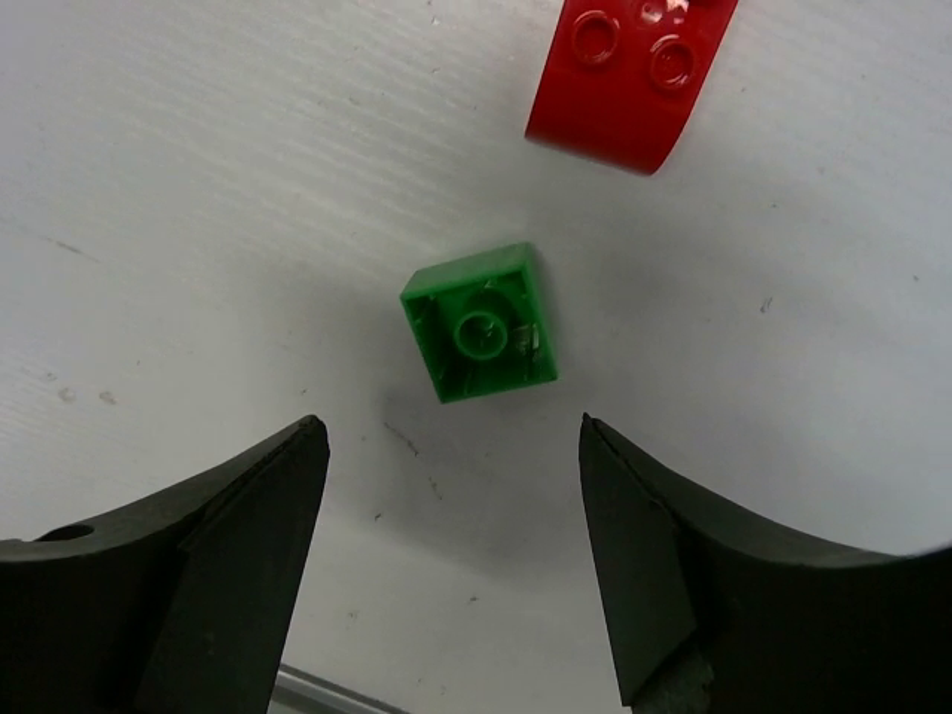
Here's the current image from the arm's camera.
Q1. How much further along its pointing direction must the tool tip go to reach the level of the dark green square plastic brick (centimeters)? A rough figure will do.
A1. It's 2 cm.

